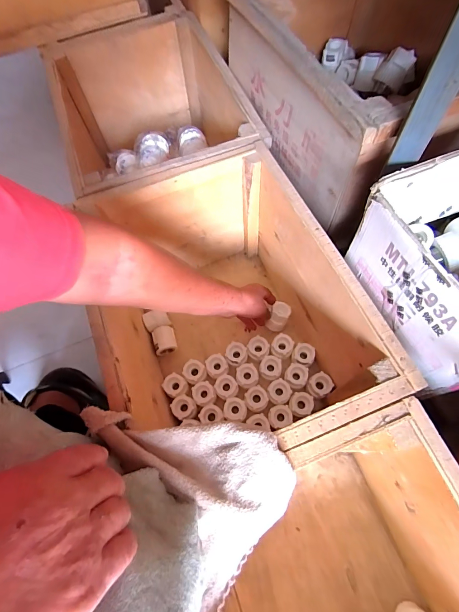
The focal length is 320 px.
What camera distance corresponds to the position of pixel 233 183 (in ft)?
1.751

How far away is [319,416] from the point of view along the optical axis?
1.045 ft

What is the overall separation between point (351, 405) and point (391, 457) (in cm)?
12.3

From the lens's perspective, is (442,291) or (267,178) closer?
(442,291)

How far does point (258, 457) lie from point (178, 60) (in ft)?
2.709

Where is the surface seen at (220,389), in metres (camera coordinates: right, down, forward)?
(-0.016, 0.145, 0.553)

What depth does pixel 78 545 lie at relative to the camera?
0.485ft

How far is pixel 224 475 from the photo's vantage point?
295mm

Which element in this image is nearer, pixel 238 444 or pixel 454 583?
pixel 238 444

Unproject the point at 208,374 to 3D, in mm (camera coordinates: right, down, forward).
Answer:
(-38, 125, 579)

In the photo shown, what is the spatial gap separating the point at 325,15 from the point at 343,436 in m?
0.744

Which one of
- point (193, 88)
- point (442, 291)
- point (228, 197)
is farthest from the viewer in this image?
point (193, 88)

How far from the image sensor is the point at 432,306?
1.003ft

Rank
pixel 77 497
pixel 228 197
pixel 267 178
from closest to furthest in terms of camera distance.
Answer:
pixel 77 497 → pixel 267 178 → pixel 228 197

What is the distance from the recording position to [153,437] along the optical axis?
297 mm

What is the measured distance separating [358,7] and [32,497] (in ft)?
2.820

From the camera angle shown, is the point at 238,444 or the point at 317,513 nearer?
the point at 238,444

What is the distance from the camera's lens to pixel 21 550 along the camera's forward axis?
131 mm

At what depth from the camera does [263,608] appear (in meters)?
0.466

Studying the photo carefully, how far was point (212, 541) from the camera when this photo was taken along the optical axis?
0.316m

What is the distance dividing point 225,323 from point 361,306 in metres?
0.328

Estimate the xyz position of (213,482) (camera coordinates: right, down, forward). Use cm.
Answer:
(-1.5, 16.1, 29.0)

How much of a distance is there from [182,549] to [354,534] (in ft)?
1.285
